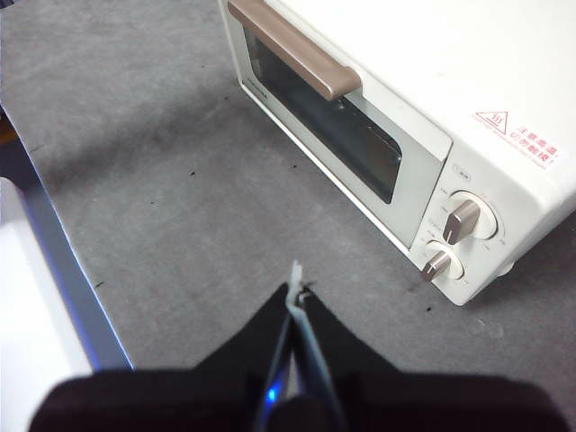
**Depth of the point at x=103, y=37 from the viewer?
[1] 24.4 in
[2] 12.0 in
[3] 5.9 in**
1

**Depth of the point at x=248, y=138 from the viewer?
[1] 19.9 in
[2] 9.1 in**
1

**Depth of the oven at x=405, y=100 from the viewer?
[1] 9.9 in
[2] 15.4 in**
1

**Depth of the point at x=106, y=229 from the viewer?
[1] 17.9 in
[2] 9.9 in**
1

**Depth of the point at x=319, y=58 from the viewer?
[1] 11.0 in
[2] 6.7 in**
1

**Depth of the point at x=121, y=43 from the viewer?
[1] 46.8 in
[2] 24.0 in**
2

